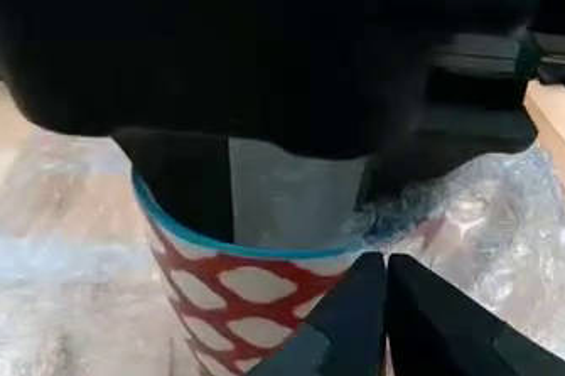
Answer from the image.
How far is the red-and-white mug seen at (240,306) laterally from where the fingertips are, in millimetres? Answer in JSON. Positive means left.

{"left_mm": 37}

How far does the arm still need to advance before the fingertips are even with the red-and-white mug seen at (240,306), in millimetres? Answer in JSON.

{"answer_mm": 30}

